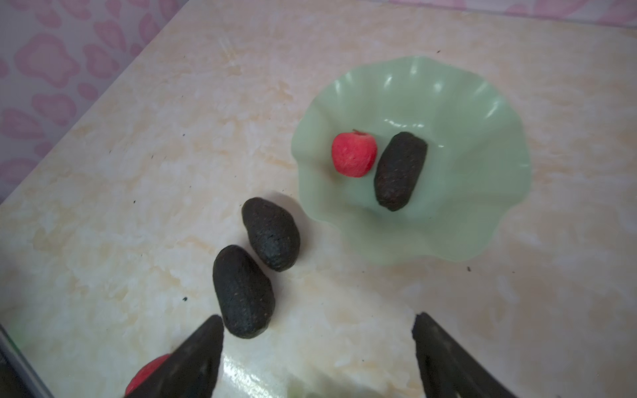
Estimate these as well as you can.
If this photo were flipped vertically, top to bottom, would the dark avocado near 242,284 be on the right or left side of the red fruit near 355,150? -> Left
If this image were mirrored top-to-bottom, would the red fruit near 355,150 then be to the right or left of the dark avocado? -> Right
